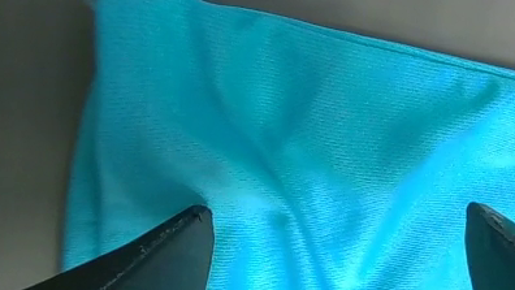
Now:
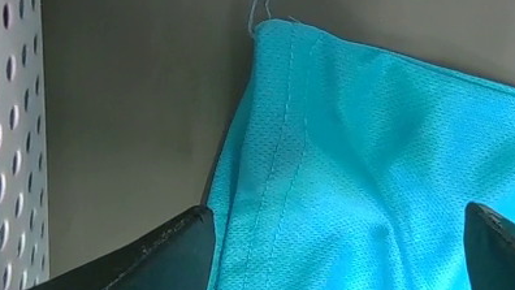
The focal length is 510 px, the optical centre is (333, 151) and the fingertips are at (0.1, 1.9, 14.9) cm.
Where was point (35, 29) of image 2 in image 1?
out of view
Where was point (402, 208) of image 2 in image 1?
[302, 190]
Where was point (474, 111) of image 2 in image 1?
[373, 77]
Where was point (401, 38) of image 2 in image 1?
out of view
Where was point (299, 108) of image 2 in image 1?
[165, 92]
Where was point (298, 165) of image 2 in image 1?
[174, 158]
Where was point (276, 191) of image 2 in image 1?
[152, 190]
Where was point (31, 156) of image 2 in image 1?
out of view
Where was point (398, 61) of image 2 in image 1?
[282, 25]
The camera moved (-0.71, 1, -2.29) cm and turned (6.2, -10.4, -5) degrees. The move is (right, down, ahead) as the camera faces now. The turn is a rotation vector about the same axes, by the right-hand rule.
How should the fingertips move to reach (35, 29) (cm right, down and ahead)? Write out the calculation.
Match in image 1: out of view, so can't triangulate
Estimated depth ≈ 13.9 cm
Right of the camera = (x − centre x) × depth / focal length = (35 − 333) × 13.9 / 510 = -8.1 cm
Down from the camera = (y − centre y) × depth / focal length = (29 − 151) × 13.9 / 510 = -3.3 cm
Offset = (right, down, depth) − fingertips = (-8.1, -3.3, 13.9) − (0.1, 1.9, 14.9) = (-8.2, -5.2, -1.0) cm
Would the fingertips close on that exact spot? no
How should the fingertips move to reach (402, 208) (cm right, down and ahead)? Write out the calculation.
Match in image 1: (302, 190)
Lens distortion: small
With the camera's turn undone = (302, 190) rotated by (-6.2, 10.4, 5) degrees = (389, 248)
Parallax in y = 248 − 208 = 40 px
Pixels from centre = 248 − 151 = 97 px
Depth = (focal length × move down − pixels from centre × move ahead) / parallax = (510 × 1 − 97 × (-2.29)) / 40 = (510 − (-222.13)) / 40 = 732.13 / 40 = 18.3 cm
Right of the camera = (x − centre x) × depth / focal length = (402 − 333) × 18.3 / 510 = 2.5 cm
Down from the camera = (y − centre y) × depth / focal length = (208 − 151) × 18.3 / 510 = 2.0 cm
Offset = (right, down, depth) − fingertips = (2.5, 2.0, 18.3) − (0.1, 1.9, 14.9) = (2.4, 0.1, 3.4) cm
Would the fingertips close on that exact spot? no
